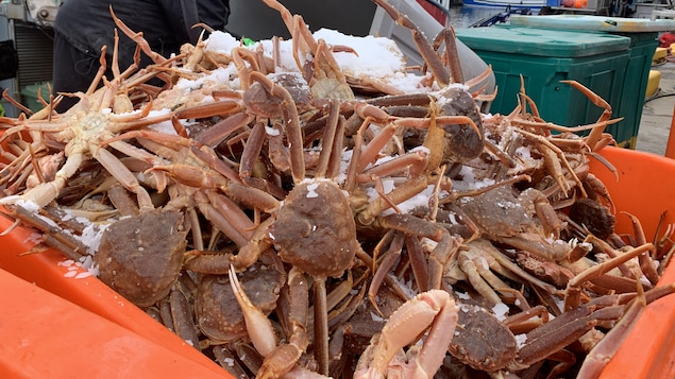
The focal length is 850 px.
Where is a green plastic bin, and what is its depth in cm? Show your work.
Position in the image: (554, 68)
Edge pixels: (458, 36), (622, 87)
Span in pixels = √((622 - 458)² + (87 - 36)²) = 172 px
Physical span ≈ 98.0 cm
Depth = focal length · physical span / span in pixels = 850 · 98.0 / 172 = 484.3 cm
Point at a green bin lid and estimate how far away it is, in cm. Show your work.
Position in the image: (540, 40)
Edge pixels: (457, 36), (629, 45)
Span in pixels = √((629 - 457)² + (45 - 36)²) = 172 px
Physical span ≈ 100.0 cm
Depth = focal length · physical span / span in pixels = 850 · 100.0 / 172 = 494.2 cm
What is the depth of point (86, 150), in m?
3.139
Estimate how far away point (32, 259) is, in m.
2.873
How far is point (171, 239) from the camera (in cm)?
285.5
